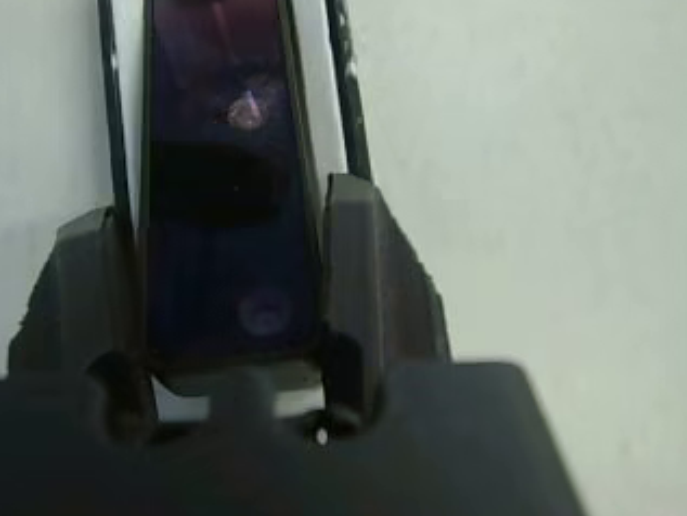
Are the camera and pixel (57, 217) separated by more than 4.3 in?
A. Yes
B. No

A.

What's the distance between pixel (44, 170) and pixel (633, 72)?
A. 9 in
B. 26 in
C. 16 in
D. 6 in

D.

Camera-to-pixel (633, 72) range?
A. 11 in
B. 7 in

B.

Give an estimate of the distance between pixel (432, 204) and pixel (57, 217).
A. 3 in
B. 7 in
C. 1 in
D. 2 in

A.

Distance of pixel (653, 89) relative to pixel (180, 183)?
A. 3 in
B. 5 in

B.

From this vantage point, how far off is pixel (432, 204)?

6 in.

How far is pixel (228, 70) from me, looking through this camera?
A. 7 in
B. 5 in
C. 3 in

B.

